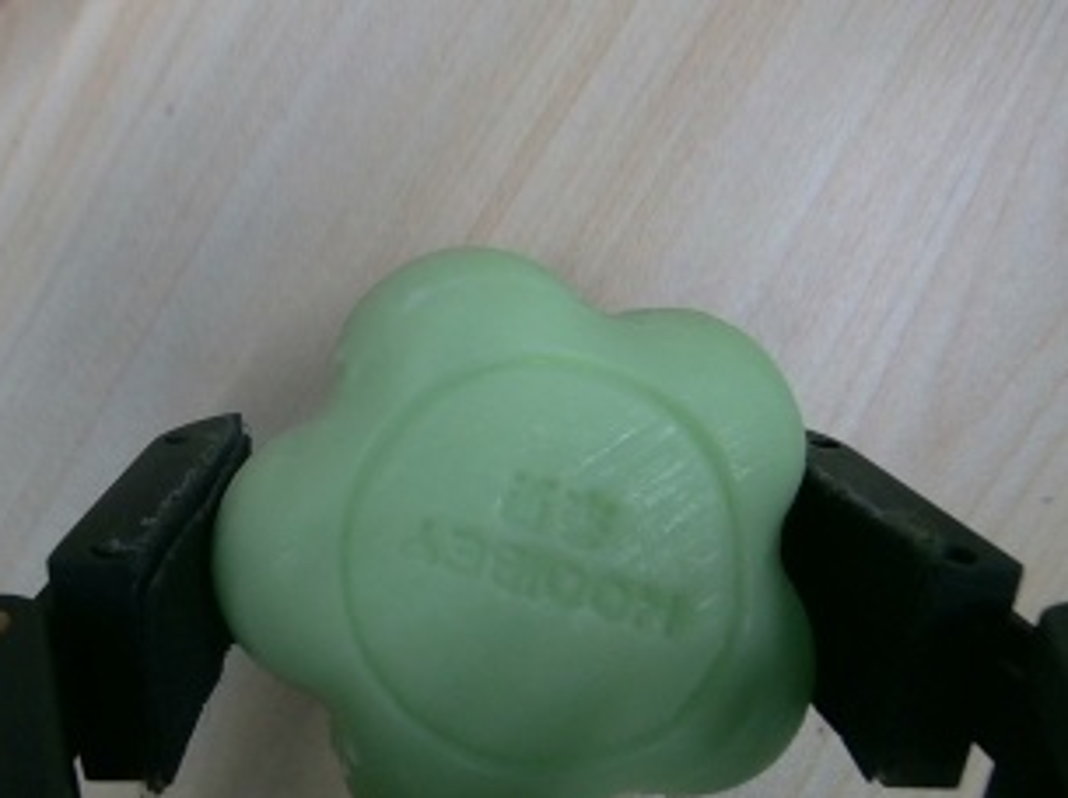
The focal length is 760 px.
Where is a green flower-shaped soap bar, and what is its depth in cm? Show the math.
Pixel: (502, 579)
Endpoints: (217, 551), (774, 534)
Size in pixels = √((774 − 217)² + (551 − 534)²) = 557 px
True size ≈ 5.6 cm
Depth = focal length × true size / size in pixels = 760 × 5.6 / 557 = 7.6 cm
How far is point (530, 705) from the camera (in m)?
0.07
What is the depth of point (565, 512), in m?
0.07
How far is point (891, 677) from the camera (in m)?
0.07
